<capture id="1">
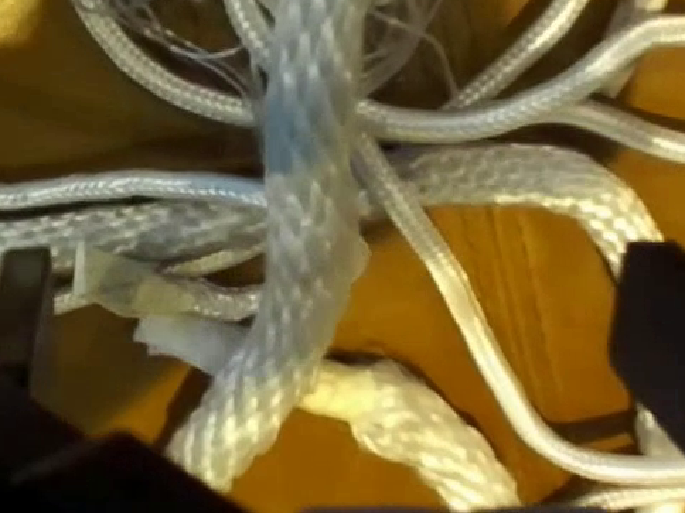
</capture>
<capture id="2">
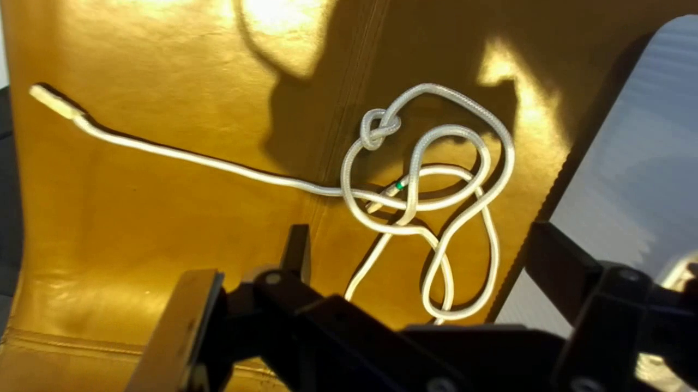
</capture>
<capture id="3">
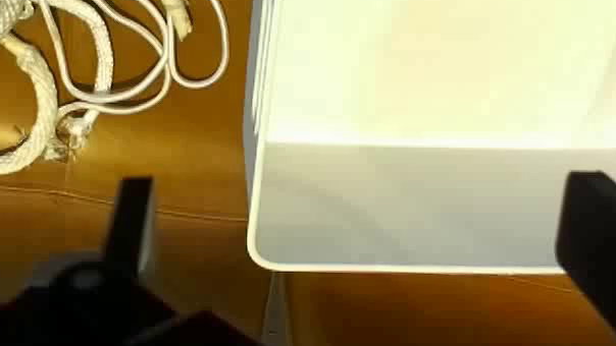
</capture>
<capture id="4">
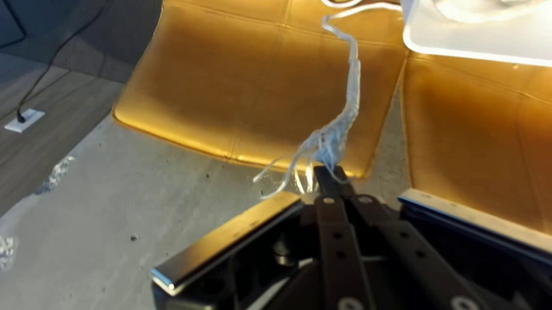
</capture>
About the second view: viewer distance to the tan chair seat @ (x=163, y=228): 29.8 cm
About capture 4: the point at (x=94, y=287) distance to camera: 39.0 cm
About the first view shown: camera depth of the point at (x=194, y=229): 22.1 cm
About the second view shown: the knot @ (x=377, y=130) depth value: 26.1 cm
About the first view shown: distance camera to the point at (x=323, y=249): 19.3 cm
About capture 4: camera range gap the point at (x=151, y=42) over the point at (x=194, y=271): 41.7 cm
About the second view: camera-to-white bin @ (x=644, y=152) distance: 20.1 cm
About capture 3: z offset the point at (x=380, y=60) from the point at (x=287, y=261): 10.1 cm
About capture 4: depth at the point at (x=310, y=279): 8.6 cm
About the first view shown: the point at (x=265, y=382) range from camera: 20.6 cm
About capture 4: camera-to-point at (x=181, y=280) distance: 8.3 cm
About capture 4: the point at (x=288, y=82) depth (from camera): 47.8 cm
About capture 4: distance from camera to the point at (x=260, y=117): 44.0 cm
